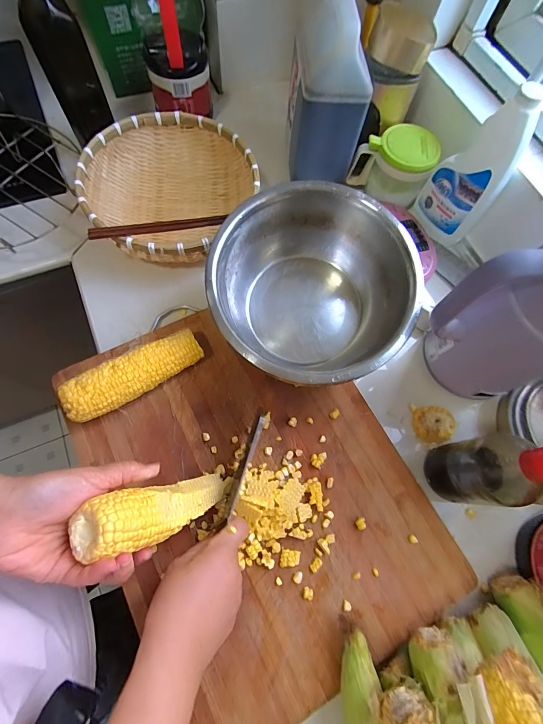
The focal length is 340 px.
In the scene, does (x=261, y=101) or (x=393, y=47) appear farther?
(x=261, y=101)

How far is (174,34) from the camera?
528 mm

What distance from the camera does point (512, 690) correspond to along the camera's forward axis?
0.260 m

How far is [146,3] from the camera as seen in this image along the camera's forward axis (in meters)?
0.495

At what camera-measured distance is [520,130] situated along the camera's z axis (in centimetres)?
39.3

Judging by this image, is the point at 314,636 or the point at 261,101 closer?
the point at 314,636

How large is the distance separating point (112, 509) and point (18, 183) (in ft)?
1.815

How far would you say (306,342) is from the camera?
469 millimetres

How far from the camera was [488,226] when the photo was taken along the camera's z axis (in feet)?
1.684

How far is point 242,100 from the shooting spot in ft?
2.099

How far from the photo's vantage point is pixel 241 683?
334 millimetres

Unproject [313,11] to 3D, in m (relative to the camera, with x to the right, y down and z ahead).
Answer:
(0.057, -0.469, 0.453)

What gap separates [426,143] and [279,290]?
318mm

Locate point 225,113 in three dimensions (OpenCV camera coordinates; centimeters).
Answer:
(-8.7, -46.9, 63.9)

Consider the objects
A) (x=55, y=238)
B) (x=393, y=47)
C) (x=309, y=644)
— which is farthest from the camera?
(x=55, y=238)

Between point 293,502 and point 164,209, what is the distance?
48.5cm

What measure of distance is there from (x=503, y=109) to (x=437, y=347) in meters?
0.288

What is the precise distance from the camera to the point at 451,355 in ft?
1.396

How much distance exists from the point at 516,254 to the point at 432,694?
0.387 m

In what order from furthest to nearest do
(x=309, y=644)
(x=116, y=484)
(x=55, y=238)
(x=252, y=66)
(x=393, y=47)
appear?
(x=252, y=66)
(x=55, y=238)
(x=393, y=47)
(x=309, y=644)
(x=116, y=484)

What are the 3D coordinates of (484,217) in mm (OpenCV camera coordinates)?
(320, -217, 507)

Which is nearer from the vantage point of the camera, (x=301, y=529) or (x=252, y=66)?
(x=301, y=529)

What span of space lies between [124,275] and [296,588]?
0.481 m
